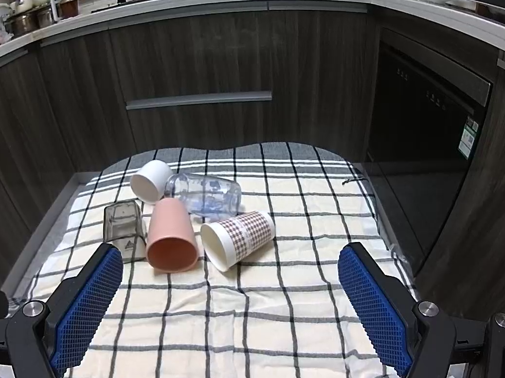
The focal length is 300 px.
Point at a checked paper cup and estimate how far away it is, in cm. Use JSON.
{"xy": [238, 237], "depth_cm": 39.5}
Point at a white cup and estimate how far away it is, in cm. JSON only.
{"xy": [151, 181], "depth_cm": 51.7}
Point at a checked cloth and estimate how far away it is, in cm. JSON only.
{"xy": [226, 341], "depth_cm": 31.9}
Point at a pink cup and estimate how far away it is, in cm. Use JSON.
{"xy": [170, 237], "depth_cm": 38.3}
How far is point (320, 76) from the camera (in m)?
1.046
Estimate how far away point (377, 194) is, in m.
1.070
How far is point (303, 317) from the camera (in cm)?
33.7
